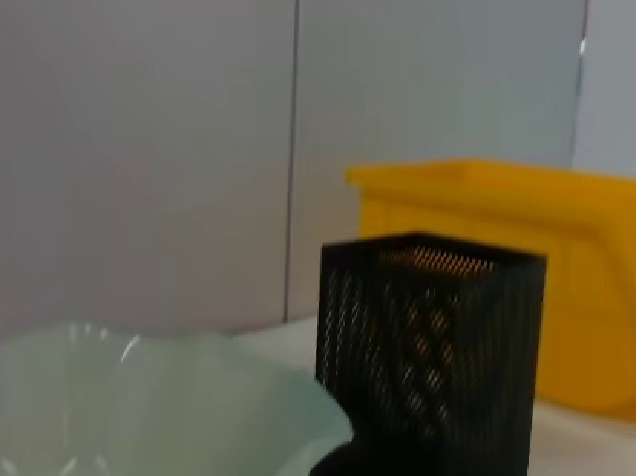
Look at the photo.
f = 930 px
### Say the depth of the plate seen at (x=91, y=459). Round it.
16 inches

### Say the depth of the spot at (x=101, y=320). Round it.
22 inches

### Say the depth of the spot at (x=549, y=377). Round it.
21 inches

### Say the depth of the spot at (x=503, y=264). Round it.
17 inches

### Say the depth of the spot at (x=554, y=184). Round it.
25 inches

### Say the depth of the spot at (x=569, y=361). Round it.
20 inches

